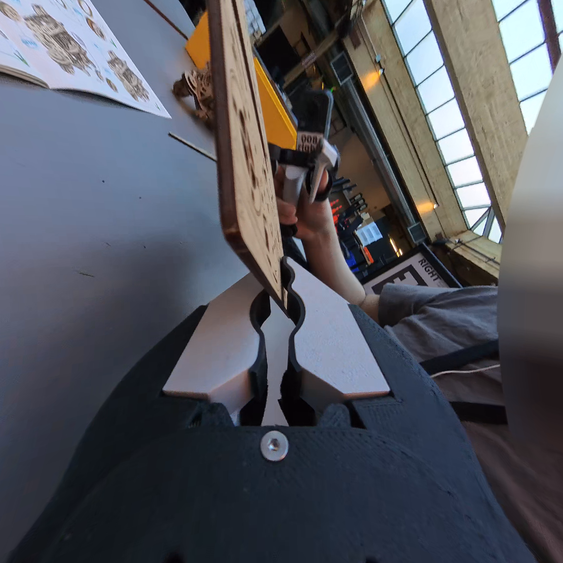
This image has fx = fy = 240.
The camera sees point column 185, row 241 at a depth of 213 millimeters.
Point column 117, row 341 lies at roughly 128 millimeters from the camera.
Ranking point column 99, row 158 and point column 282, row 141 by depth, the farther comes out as point column 282, row 141.
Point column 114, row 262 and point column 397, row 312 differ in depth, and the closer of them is point column 114, row 262.
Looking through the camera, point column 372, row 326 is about 85 millimeters away.
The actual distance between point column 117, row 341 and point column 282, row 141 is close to 514 millimeters.
